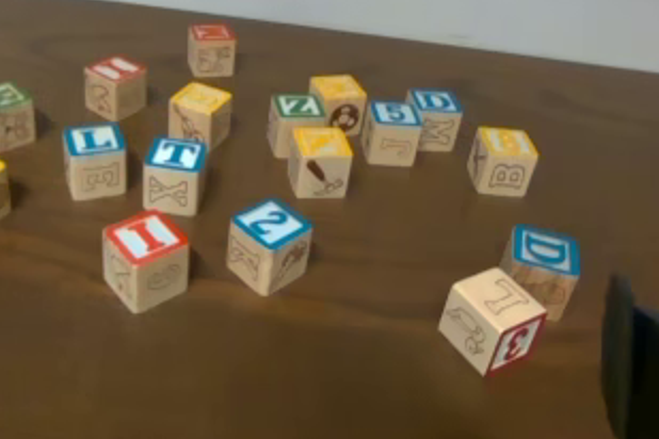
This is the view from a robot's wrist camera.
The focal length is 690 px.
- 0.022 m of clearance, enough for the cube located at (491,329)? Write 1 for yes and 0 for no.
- 0
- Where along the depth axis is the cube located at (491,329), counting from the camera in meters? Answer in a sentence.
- From the look of it, the cube located at (491,329) is 0.293 m from the camera.
